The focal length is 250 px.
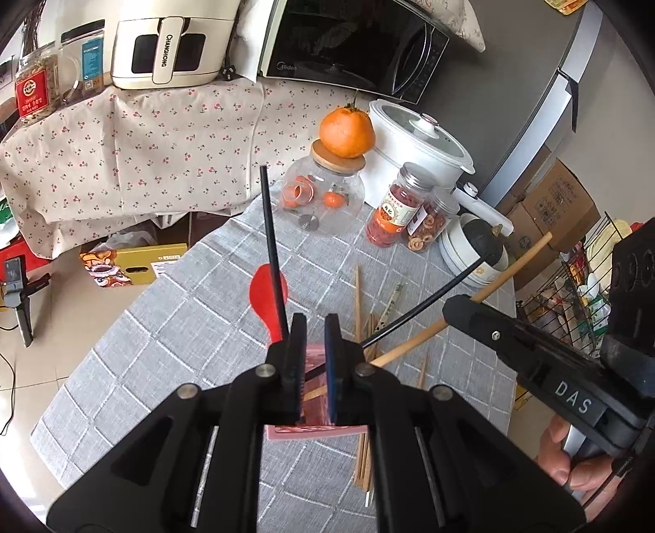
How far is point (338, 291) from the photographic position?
0.350 m

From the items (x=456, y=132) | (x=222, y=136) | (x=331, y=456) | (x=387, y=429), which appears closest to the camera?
(x=387, y=429)

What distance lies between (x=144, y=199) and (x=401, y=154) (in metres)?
0.489

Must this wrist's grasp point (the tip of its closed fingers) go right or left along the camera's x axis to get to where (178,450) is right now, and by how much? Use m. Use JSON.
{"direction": "left", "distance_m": 0.033}

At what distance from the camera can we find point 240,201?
53.8 cm

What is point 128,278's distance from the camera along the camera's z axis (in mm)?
463

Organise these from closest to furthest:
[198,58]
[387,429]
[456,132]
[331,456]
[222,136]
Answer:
[387,429] → [331,456] → [198,58] → [222,136] → [456,132]

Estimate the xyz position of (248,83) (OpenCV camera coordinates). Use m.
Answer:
(-0.134, -0.346, 0.400)

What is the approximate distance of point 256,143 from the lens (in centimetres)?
50.2

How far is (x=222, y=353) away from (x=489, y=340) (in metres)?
0.254

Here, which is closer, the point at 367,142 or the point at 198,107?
the point at 367,142

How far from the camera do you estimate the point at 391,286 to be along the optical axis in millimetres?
384

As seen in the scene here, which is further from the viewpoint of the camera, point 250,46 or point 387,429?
point 250,46

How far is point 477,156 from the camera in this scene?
24.10 inches

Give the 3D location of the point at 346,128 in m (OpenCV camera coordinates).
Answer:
(0.038, -0.165, 0.290)

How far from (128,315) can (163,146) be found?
332mm

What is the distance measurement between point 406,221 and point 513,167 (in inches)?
19.38

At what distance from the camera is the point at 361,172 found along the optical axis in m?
0.449

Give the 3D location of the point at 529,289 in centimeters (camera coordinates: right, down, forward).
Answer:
(101.9, 14.7, 87.6)

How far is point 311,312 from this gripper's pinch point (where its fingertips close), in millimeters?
192

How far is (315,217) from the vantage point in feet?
1.389

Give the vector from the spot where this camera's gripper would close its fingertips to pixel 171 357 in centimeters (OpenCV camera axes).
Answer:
(-16.0, 7.4, 9.9)

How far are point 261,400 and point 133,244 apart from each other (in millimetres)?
508

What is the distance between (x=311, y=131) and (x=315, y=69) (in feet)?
0.571

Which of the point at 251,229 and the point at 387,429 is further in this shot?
the point at 251,229

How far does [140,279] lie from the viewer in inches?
18.91

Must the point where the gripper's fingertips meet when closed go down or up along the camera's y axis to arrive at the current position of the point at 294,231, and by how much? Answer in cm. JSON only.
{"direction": "up", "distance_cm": 7.6}
